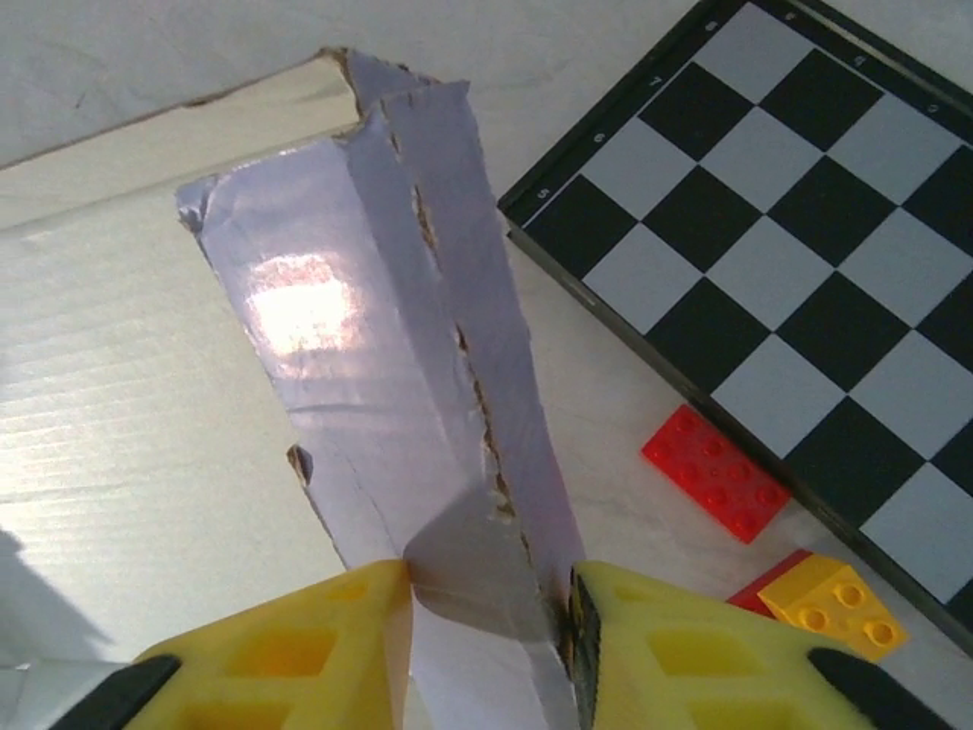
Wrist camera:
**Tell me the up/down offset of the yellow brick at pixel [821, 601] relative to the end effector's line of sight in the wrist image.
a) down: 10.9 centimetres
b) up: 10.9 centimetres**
a) down: 10.9 centimetres

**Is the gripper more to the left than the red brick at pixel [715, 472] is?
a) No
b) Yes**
b) Yes

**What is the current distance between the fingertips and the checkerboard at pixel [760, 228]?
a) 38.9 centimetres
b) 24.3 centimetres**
b) 24.3 centimetres

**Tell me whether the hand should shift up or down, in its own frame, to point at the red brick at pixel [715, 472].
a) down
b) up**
a) down

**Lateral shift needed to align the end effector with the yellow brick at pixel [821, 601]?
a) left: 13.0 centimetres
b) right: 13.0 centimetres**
b) right: 13.0 centimetres

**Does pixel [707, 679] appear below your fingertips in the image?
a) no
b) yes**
b) yes

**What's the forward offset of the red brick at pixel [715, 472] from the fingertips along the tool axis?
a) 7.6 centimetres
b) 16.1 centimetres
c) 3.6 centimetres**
b) 16.1 centimetres

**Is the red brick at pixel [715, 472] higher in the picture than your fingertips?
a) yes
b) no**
a) yes

